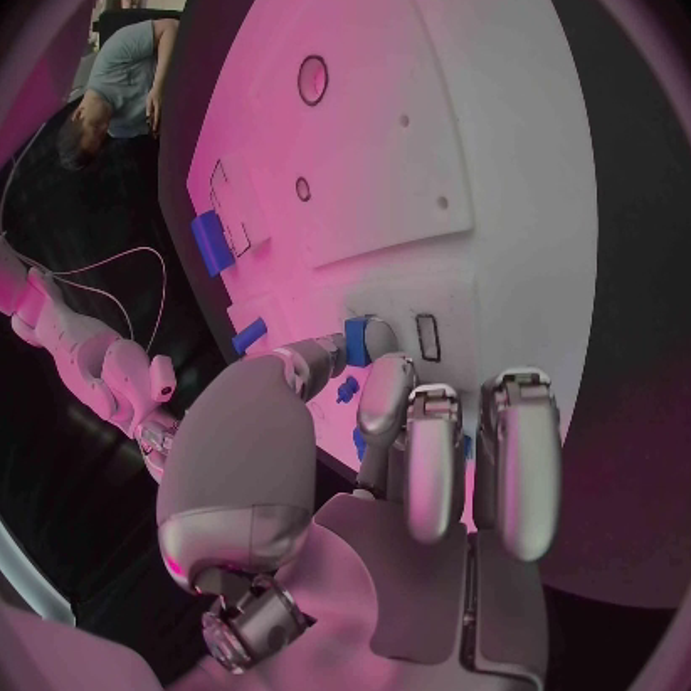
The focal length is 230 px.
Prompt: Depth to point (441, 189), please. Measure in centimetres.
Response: about 8cm

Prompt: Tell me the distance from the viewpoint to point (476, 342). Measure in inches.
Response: about 4in

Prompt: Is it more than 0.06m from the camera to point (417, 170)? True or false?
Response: true

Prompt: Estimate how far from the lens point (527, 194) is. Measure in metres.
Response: about 0.06m

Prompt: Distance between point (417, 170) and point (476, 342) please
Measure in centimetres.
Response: about 7cm

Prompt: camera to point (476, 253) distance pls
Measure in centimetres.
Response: about 9cm

